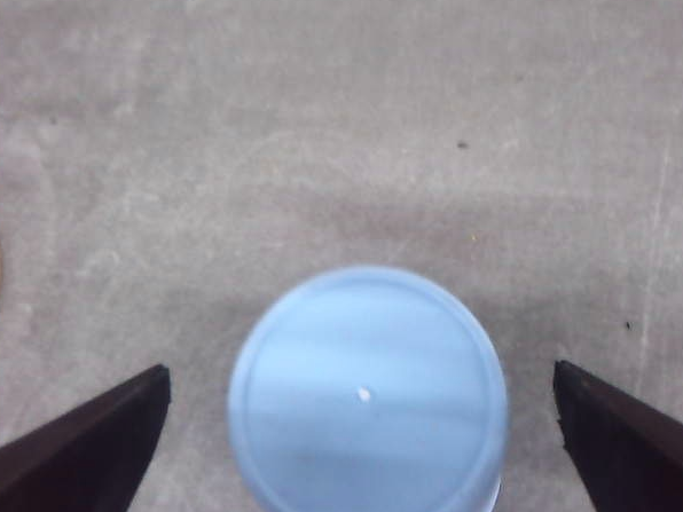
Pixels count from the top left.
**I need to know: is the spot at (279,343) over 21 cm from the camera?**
No.

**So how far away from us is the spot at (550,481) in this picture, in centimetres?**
18.8 cm.

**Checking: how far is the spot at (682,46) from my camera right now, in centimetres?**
26.9 cm from the camera.

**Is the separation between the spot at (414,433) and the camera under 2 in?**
No.

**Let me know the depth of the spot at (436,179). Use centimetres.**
25.1 cm from the camera.

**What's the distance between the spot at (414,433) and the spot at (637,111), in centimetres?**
Roughly 23.1 cm in a straight line.

